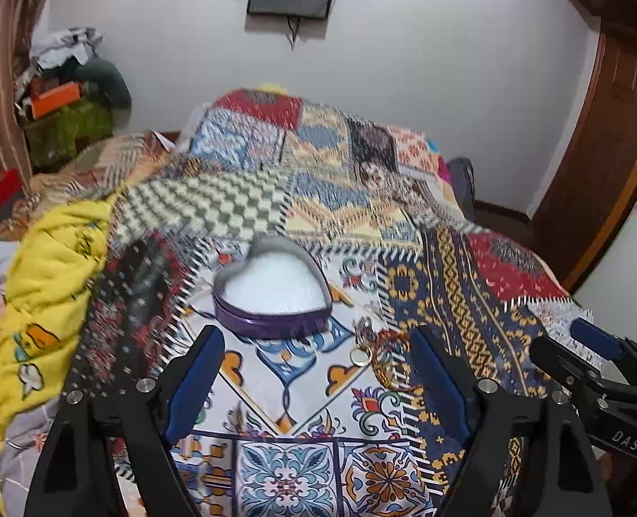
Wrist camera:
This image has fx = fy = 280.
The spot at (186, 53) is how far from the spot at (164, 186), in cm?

Roughly 127.6cm.

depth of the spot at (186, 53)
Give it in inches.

41.0in or so.

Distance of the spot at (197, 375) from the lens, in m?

Roughly 0.081m.

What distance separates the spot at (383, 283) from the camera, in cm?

Somewhere near 30.0cm.

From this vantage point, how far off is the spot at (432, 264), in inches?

Somewhere near 12.8in.

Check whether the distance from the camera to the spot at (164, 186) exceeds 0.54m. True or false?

False

